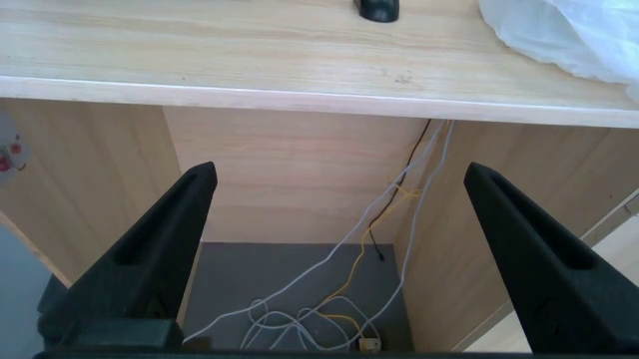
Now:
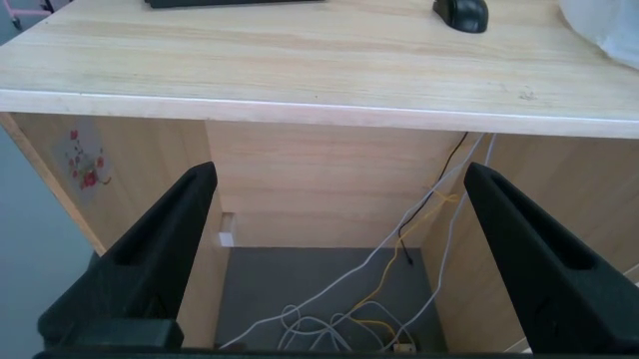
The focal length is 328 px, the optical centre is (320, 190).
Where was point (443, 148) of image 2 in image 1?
[406, 142]
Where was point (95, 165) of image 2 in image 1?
[8, 150]
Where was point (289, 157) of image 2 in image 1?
[250, 151]
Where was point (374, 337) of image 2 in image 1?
[340, 331]
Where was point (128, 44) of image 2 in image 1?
[16, 29]
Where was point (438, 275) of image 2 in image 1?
[405, 270]
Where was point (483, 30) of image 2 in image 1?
[394, 20]
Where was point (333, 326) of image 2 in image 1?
[300, 321]
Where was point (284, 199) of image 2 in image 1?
[250, 194]
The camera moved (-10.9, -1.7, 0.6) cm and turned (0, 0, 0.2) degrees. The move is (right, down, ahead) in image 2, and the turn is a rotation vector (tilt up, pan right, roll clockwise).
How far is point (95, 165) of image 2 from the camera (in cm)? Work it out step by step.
In image 1: (8, 150)
Lens distortion: small
Without the rotation = (8, 150) rotated by (0, 0, -0.2) degrees = (8, 151)
Disparity in x = 8 - 95 = -87 px
Pixels from centre = 8 - 320 = -312 px
Depth = (focal length · move right - pixels from centre · move ahead) / disparity = (328 · (-10.9) - (-312) · 0.6) / (-87) = (-3575.2 - (-187.2)) / (-87) = -3388 / (-87) = 38.9 cm
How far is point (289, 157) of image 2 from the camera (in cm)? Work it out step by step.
In image 1: (250, 151)
Lens distortion: small
Without the rotation = (250, 151) rotated by (0, 0, -0.2) degrees = (250, 151)
Disparity in x = 250 - 289 = -39 px
Pixels from centre = 250 - 320 = -70 px
Depth = (focal length · move right - pixels from centre · move ahead) / disparity = (328 · (-10.9) - (-70) · 0.6) / (-39) = (-3575.2 - (-42)) / (-39) = -3533.2 / (-39) = 90.6 cm
